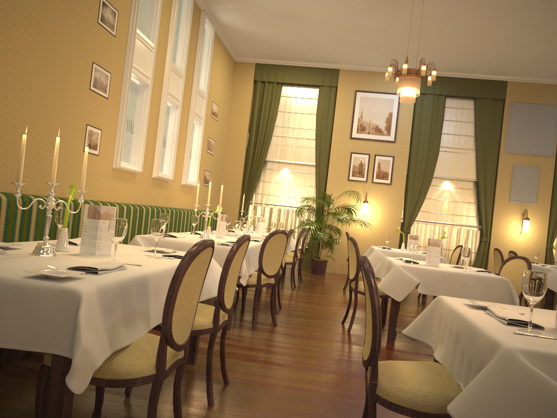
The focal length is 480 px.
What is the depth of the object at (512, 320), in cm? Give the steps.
Opposite edges: (488, 309), (544, 328)
True span ≈ 24.9 cm
Span in the image = √((544 − 488)² + (328 − 309)²) = 59 px
Distance from the camera = focal length × true span ÷ span in the image = 480 × 24.9 ÷ 59 = 202.6 cm
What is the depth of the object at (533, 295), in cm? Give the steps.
Opposite edges: (539, 271), (531, 335)
True span ≈ 24.5 cm
Span in the image = √((539 − 531)² + (335 − 271)²) = 64 px
Distance from the camera = focal length × true span ÷ span in the image = 480 × 24.5 ÷ 64 = 183.8 cm
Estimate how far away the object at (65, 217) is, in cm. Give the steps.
Opposite edges: (74, 184), (56, 251)
True span ≈ 38.8 cm
Span in the image = √((74 − 56)² + (251 − 184)²) = 69 px
Distance from the camera = focal length × true span ÷ span in the image = 480 × 38.8 ÷ 69 = 269.9 cm
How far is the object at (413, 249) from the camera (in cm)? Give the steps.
Opposite edges: (412, 240), (412, 264)
True span ≈ 23.8 cm
Span in the image = 264 − 240 = 24 px
Distance from the camera = focal length × true span ÷ span in the image = 480 × 23.8 ÷ 24 = 476.0 cm
